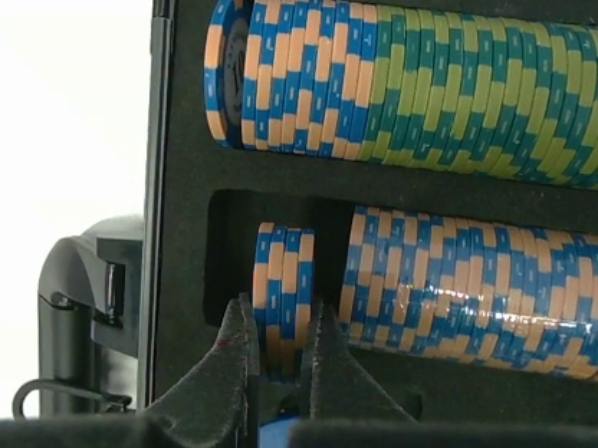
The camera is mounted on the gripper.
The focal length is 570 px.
Q: Need depth of pixel column 97, row 323 from the camera. A rough figure will do.
A: 177 millimetres
Q: How far apart are pixel column 324, row 65 and pixel column 33, row 101 in real space, point to point? A rough figure will do.
A: 132 millimetres
Q: Estimate the camera's range to pixel column 324, row 65. A rough figure will do.
A: 133 millimetres
Q: is pixel column 33, row 101 behind pixel column 400, row 183 depth-wise
A: Yes
Q: How far is pixel column 557, row 277 from where the picture was taken? A rough figure will do.
A: 136 millimetres
Q: Tell me if pixel column 338, row 161 is beyond 330 millimetres from the camera.
A: No
